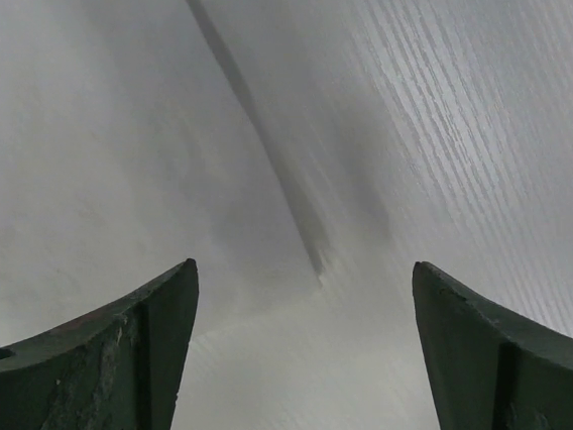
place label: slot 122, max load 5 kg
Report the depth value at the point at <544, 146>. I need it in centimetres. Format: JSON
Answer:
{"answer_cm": 15.0}
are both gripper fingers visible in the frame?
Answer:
yes, both visible
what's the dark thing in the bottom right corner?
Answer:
It's one of the gripper's black fingers.
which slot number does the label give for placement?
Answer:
slot 122
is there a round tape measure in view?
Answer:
No, there's no tape measure in view.
